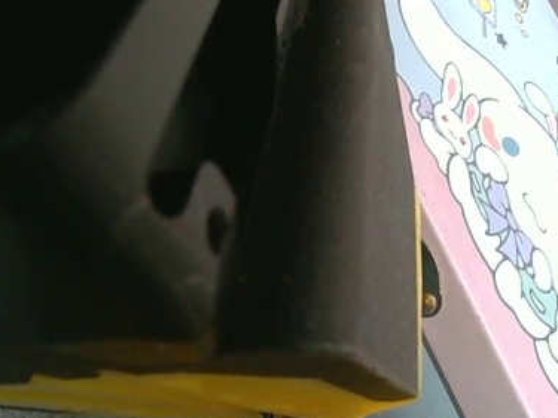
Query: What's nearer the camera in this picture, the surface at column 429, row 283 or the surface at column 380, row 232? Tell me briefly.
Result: Going with the surface at column 380, row 232.
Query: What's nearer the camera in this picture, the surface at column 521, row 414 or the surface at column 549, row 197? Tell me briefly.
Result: Going with the surface at column 521, row 414.
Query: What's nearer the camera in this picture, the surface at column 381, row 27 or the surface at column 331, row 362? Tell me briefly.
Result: Going with the surface at column 331, row 362.
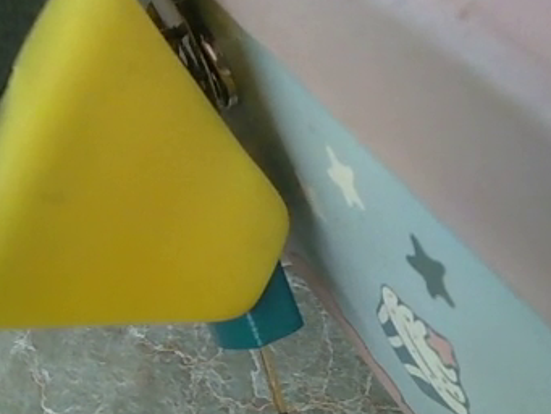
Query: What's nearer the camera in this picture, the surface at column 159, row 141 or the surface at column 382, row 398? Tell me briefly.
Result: Going with the surface at column 159, row 141.
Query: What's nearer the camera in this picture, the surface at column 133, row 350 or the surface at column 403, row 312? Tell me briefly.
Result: Going with the surface at column 403, row 312.
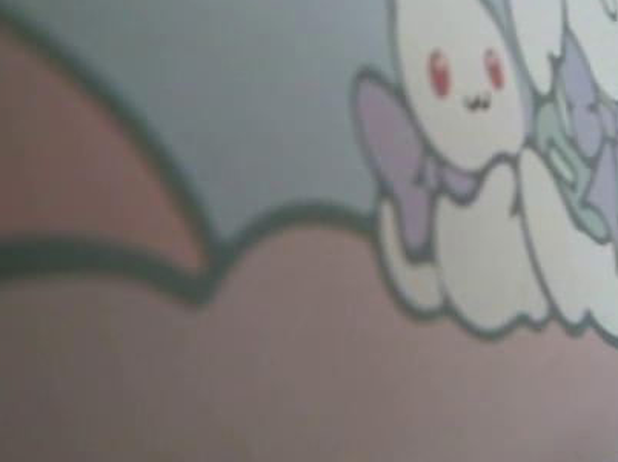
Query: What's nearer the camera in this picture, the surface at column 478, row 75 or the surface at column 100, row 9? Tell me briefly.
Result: Going with the surface at column 100, row 9.
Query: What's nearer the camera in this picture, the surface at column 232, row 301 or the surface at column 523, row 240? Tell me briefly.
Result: Going with the surface at column 232, row 301.
